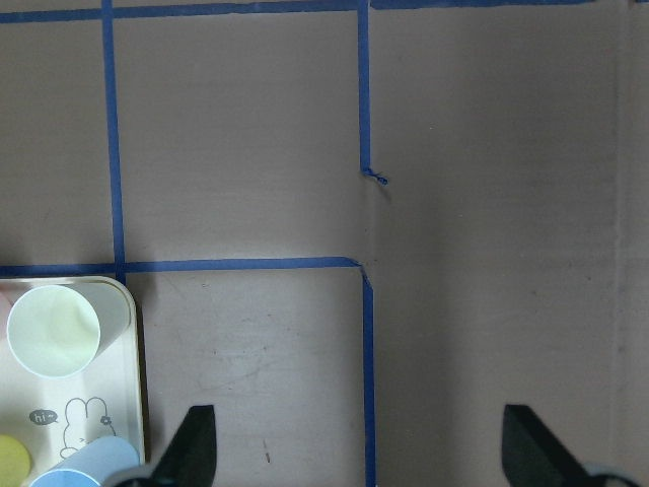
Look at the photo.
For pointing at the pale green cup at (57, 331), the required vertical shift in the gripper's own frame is down.
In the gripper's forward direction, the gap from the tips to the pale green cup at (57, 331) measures 11 in.
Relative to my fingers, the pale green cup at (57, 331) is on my left.
